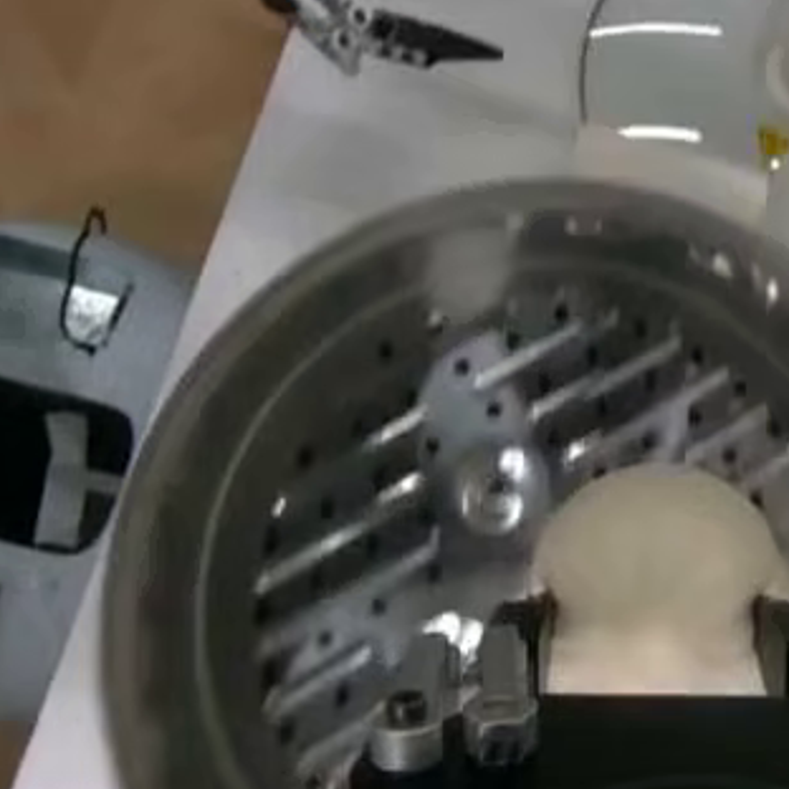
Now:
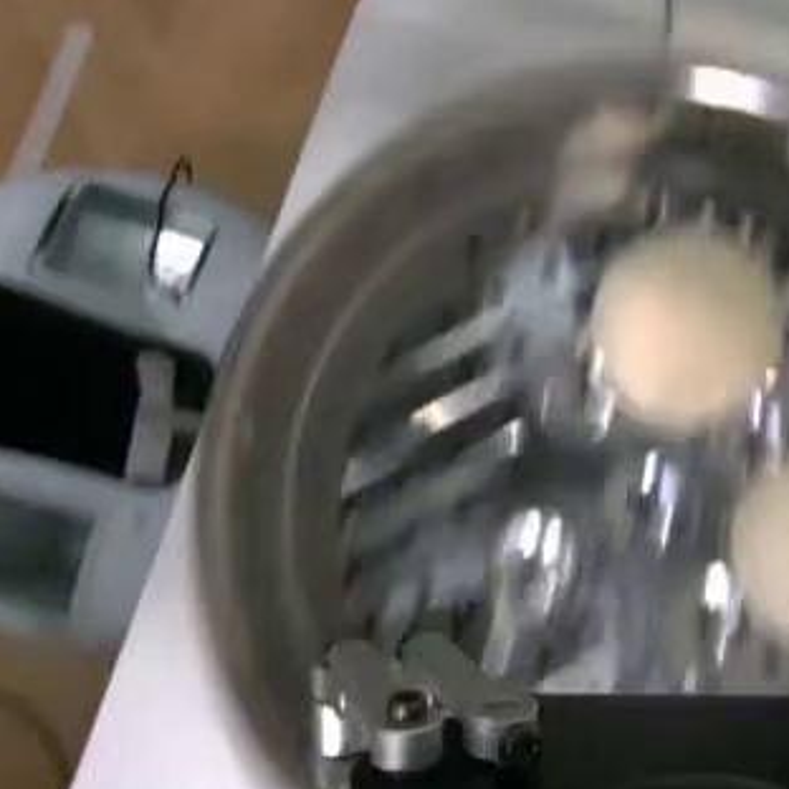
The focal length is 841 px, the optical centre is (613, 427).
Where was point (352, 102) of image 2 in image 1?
[268, 183]
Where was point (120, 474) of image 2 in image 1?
[28, 540]
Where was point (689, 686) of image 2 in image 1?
hidden
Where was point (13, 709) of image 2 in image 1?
out of view
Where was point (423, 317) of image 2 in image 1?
[337, 420]
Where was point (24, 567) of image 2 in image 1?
out of view
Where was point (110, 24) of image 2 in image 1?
[16, 69]
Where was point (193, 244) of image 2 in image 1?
[107, 298]
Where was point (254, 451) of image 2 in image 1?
[164, 570]
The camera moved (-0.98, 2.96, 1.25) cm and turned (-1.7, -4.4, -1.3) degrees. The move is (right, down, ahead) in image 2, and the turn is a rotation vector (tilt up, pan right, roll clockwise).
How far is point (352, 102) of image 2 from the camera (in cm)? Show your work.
In image 1: (268, 183)
Lens distortion: small
Corrected for the turn = (268, 183) rotated by (1.7, 4.4, 1.3) degrees = (344, 156)
Parallax in y = 156 - 102 = 54 px
Pixels from centre = 156 - 427 = -271 px
Depth = (focal length × move down - pixels from centre × move ahead) / parallax = (841 × 2.96 - (-271) × 1.25) / 54 = (2489.36 - (-338.75)) / 54 = 2828.11 / 54 = 52.4 cm
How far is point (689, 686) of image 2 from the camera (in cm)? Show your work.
In image 1: hidden, so can't triangulate
Depth ≈ 34.0 cm
